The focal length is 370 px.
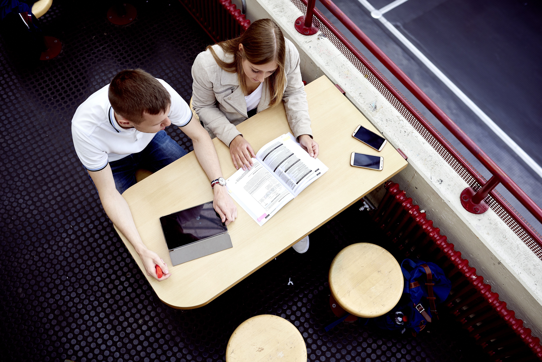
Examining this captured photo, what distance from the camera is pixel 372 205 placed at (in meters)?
2.81

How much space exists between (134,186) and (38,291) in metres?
1.28

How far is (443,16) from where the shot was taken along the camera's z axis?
4.24m

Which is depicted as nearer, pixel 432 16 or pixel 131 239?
pixel 131 239

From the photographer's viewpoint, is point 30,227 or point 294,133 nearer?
point 294,133

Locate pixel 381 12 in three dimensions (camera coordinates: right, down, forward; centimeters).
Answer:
(126, -192, 427)

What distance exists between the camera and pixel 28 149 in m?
2.94

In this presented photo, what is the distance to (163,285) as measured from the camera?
1.68 metres

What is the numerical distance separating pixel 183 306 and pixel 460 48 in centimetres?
393

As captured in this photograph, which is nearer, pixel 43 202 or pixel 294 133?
pixel 294 133

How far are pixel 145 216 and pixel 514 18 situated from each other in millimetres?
4649

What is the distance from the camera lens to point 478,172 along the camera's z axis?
2.18 metres

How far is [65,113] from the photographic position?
3.09 m

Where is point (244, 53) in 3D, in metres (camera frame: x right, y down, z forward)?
(-0.13, -0.60, 1.77)

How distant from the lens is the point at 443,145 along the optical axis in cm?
207

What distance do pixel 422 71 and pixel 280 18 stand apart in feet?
6.52

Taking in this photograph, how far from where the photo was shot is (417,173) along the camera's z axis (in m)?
2.18

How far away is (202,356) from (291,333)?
759 mm

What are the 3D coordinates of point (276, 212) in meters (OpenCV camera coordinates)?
(0.03, 0.15, 1.83)

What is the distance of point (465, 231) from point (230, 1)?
7.61 feet

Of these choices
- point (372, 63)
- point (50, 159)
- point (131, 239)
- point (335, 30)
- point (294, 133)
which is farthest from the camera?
point (372, 63)

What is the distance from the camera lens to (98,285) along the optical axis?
254 cm

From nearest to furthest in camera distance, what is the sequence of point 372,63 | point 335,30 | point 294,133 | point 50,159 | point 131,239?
1. point 131,239
2. point 294,133
3. point 335,30
4. point 50,159
5. point 372,63
